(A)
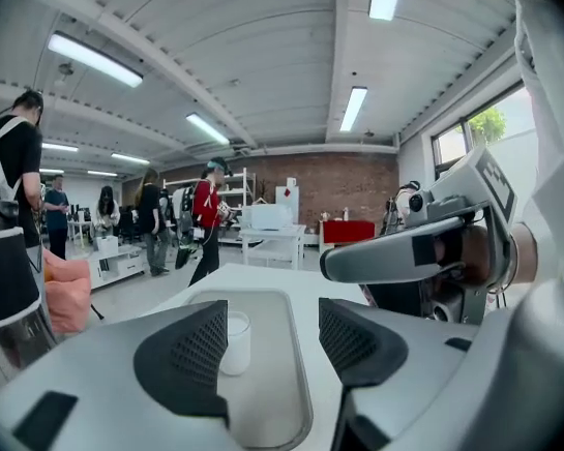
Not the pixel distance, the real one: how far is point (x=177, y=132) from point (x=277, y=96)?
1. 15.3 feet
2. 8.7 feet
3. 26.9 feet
2
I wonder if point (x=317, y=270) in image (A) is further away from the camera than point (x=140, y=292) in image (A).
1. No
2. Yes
2
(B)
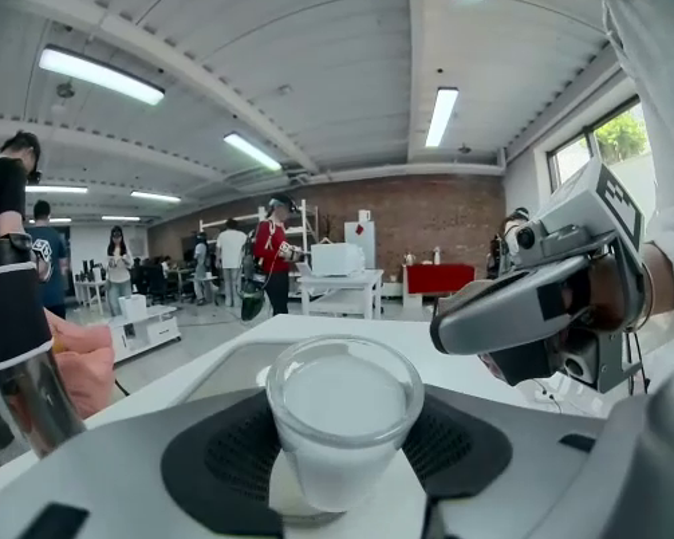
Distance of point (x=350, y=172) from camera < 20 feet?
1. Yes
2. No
1
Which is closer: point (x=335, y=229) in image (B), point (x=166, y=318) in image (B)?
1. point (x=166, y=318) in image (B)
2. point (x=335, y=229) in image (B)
1
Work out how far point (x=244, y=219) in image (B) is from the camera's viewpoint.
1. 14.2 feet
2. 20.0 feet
1
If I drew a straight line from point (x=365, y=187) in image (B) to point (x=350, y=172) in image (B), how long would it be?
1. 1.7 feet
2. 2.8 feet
1
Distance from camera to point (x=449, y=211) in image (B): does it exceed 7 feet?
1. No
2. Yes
2
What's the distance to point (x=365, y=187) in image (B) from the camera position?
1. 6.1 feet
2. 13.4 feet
2
